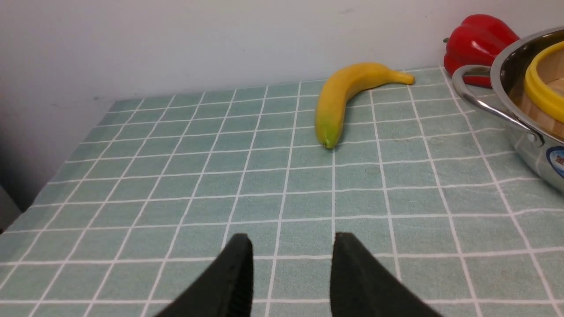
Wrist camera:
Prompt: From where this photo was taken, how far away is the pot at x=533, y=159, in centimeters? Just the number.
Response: 32.5

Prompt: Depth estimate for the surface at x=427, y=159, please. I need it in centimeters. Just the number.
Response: 38.8

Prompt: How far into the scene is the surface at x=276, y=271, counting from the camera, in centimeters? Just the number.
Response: 30.9

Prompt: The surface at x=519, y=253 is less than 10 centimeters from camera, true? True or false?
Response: False

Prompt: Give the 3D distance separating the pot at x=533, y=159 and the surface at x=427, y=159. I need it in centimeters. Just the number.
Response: 8.9

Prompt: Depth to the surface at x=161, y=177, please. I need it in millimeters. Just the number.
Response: 432

